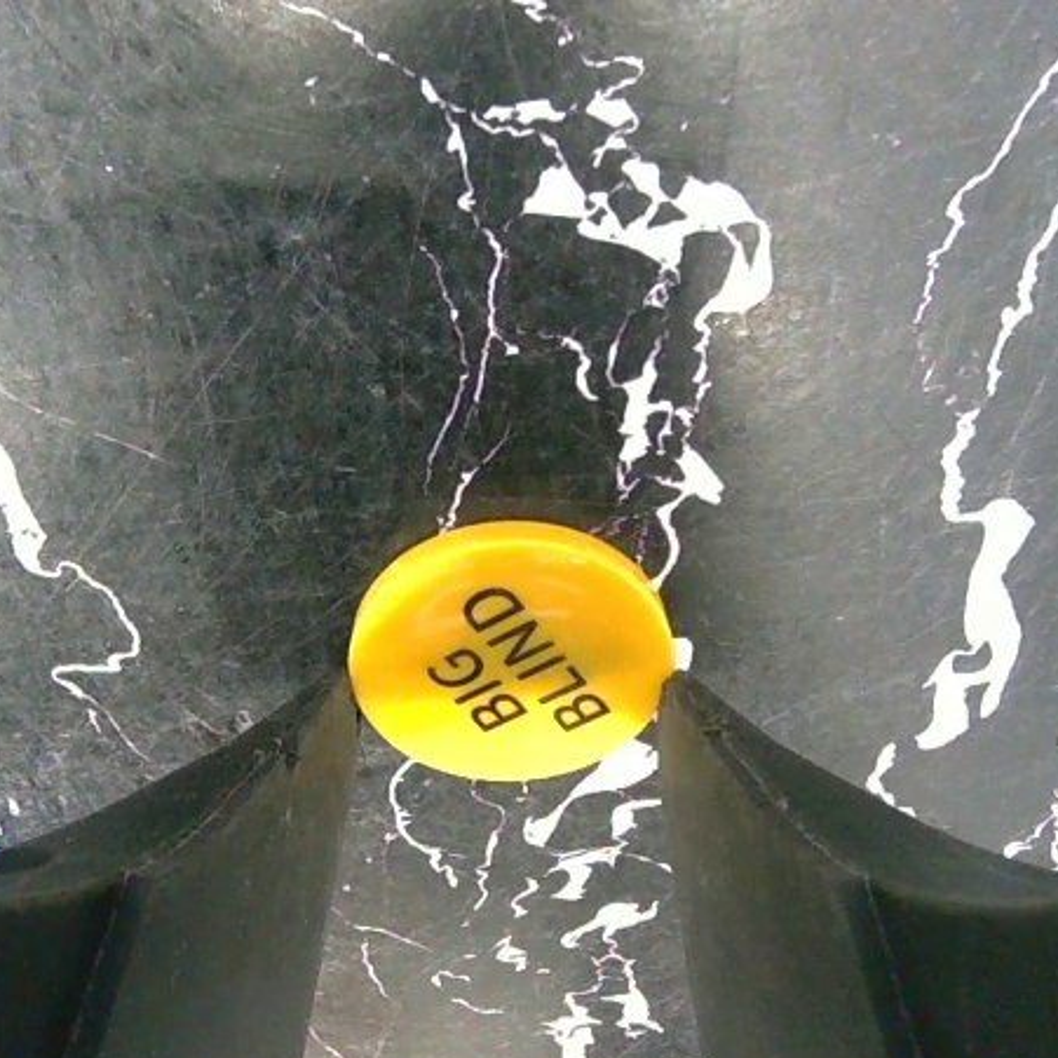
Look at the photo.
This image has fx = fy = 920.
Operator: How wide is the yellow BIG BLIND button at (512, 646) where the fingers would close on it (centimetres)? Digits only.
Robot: 4.9
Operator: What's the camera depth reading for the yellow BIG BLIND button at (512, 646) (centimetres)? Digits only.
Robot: 13.6
